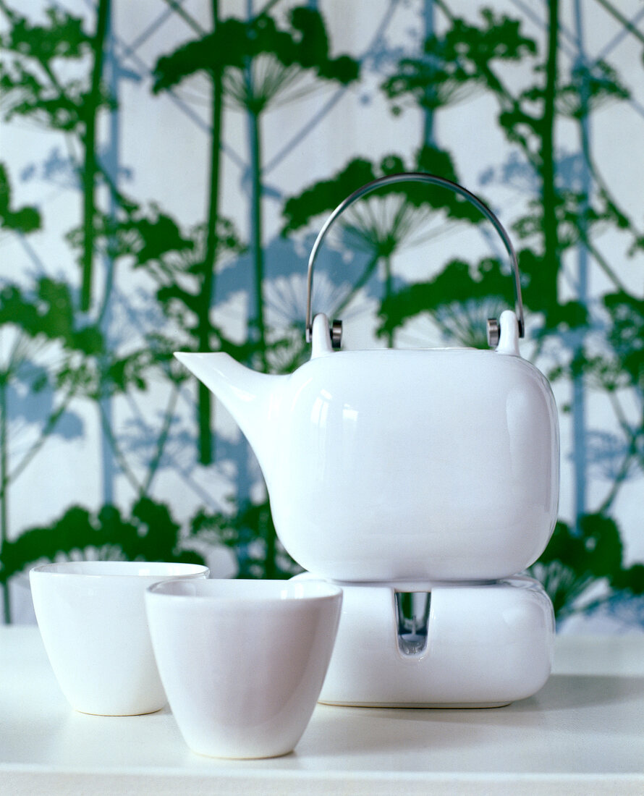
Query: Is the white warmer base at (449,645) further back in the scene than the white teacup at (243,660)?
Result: Yes.
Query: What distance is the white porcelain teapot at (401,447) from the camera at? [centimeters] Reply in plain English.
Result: In this image, the depth of the white porcelain teapot at (401,447) is roughly 66.0 cm.
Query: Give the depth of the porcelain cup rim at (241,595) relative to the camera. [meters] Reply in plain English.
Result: Measured from the camera, the porcelain cup rim at (241,595) is 0.642 m away.
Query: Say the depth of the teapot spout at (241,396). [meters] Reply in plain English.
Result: The teapot spout at (241,396) lies at roughly 0.734 m from the camera.
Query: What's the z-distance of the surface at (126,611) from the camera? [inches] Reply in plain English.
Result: From where the picture was taken, the surface at (126,611) is about 25.0 in away.
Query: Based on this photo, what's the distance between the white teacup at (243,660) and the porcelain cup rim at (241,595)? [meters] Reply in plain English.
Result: Between the white teacup at (243,660) and the porcelain cup rim at (241,595), the distance is 0.077 m.
